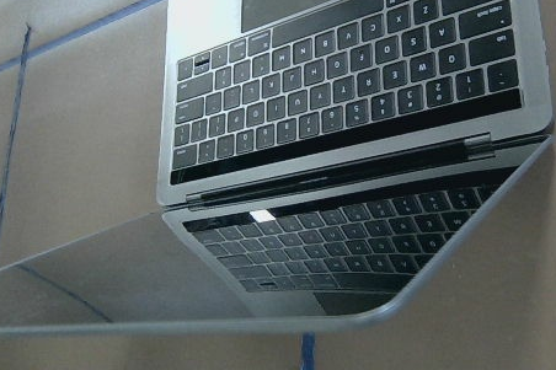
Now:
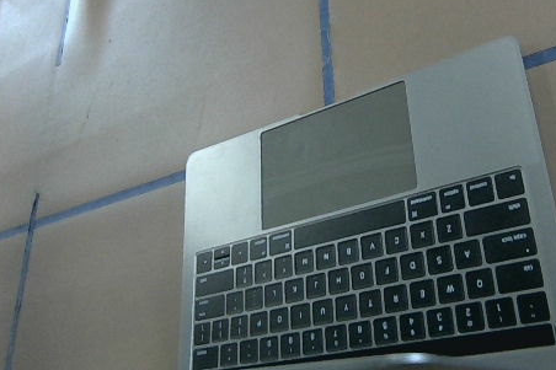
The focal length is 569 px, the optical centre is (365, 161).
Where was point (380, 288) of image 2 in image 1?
[354, 74]
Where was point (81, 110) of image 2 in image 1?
out of view
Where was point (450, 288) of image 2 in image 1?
[423, 66]
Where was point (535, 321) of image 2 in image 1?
[503, 88]
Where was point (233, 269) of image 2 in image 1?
[212, 73]
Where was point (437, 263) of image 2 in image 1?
[411, 45]
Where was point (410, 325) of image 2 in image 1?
[380, 105]
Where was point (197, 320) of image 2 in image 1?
[177, 123]
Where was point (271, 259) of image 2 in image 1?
[249, 60]
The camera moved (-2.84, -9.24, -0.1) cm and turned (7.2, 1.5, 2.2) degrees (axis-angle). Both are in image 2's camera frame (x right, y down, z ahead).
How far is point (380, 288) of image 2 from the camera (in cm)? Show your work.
Same point in image 1: (354, 74)
Lens distortion: small
Without the rotation = (354, 74) rotated by (-7.2, -1.5, -2.2) degrees = (337, 147)
Parallax in y = 147 - 288 = -141 px
Pixels from centre = 147 - 161 = -14 px
Depth = (focal length * move down - pixels from centre * move ahead) / parallax = (569 * (-9.24) - (-14) * (-0.1)) / (-141) = (-5257.56 - 1.4) / (-141) = -5258.96 / (-141) = 37.3 cm
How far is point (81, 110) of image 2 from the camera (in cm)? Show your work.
Same point in image 1: out of view, so can't triangulate
Depth ≈ 64.5 cm
